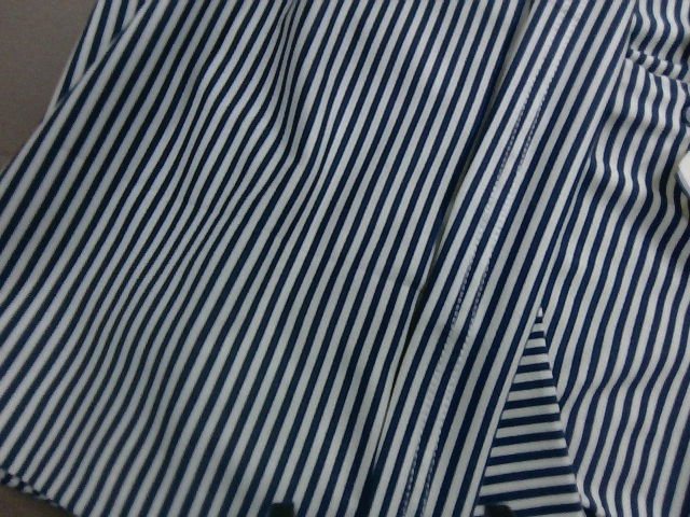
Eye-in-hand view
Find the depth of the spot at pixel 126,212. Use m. Approximately 0.198 meters
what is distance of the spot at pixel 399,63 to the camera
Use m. Approximately 0.212 meters
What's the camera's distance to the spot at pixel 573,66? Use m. Approximately 0.212 meters
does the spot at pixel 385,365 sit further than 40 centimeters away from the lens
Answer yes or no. No
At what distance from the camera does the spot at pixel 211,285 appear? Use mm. Approximately 193 millimeters
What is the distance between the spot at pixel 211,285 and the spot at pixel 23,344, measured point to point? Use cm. Approximately 7.2 centimeters
